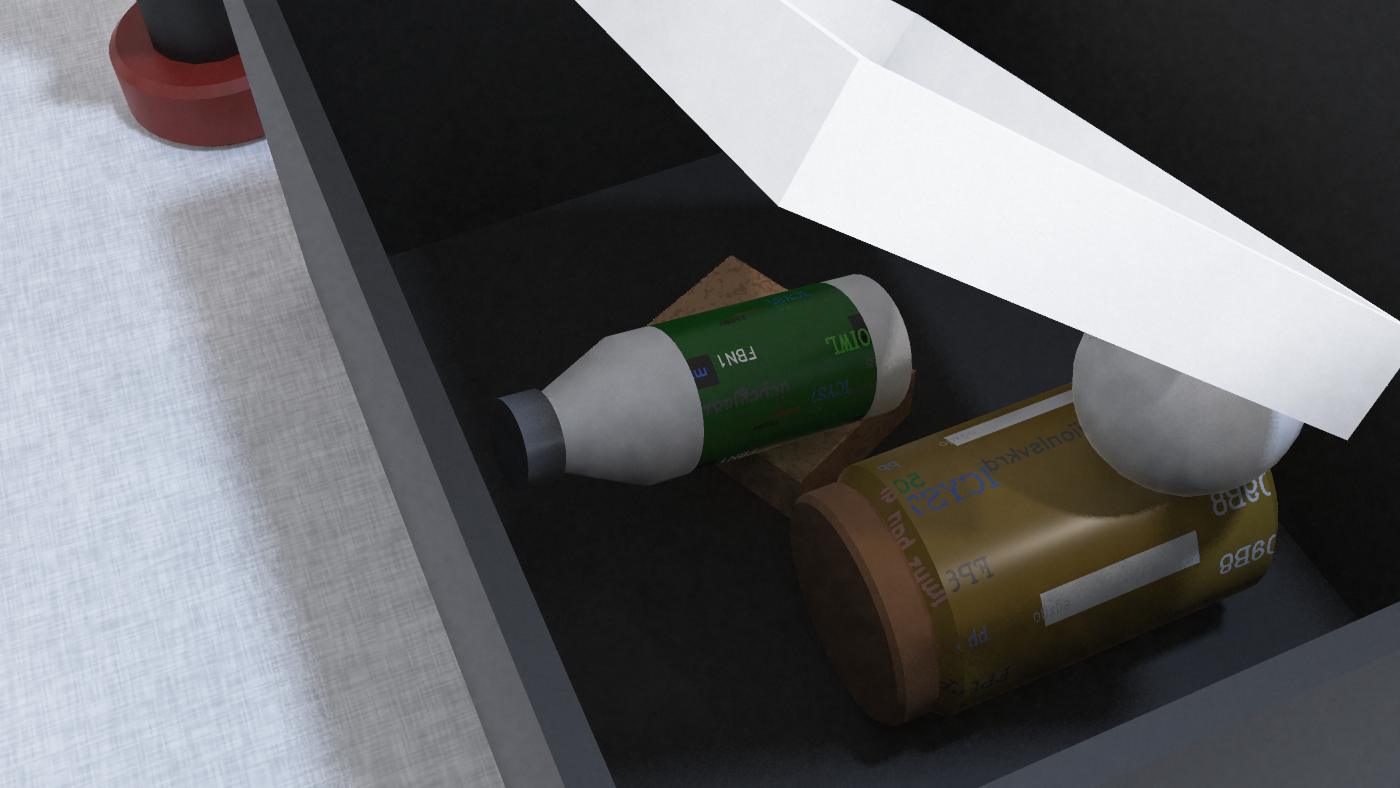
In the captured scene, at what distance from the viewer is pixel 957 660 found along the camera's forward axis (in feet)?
1.499

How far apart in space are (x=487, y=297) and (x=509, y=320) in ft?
0.054

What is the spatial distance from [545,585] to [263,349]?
168mm

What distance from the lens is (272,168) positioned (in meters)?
0.688

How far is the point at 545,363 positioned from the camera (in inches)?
24.01

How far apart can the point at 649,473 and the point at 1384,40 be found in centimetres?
25.0

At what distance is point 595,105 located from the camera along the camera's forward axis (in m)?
0.634

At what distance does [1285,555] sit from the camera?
548 millimetres

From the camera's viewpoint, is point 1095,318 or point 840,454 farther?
point 840,454

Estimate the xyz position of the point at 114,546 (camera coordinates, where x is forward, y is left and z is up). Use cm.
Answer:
(56.2, 21.5, -5.6)

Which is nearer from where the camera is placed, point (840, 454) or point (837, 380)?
point (837, 380)

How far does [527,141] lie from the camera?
633 mm

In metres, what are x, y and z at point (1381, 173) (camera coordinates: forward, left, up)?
(0.449, -0.200, 0.065)

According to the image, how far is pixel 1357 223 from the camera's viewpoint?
466 mm

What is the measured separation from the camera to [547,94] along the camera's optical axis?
24.39 inches

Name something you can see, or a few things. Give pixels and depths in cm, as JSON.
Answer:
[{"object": "jar", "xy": [1007, 559], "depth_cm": 45.6}]

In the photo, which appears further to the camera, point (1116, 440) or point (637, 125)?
point (637, 125)

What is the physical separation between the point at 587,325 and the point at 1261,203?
0.262 meters
